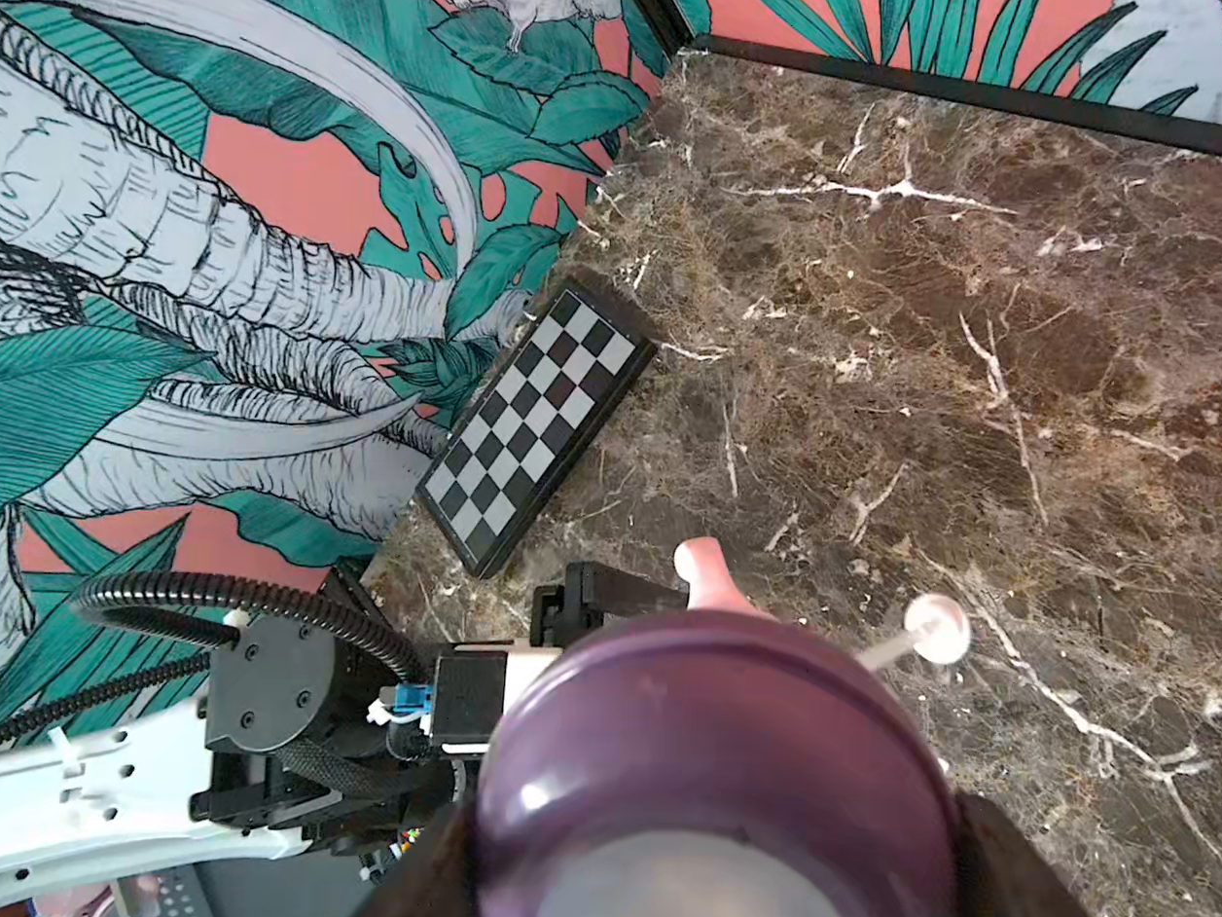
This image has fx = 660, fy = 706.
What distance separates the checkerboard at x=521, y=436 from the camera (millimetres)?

670 mm

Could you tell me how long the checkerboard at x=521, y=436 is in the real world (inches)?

10.8 in

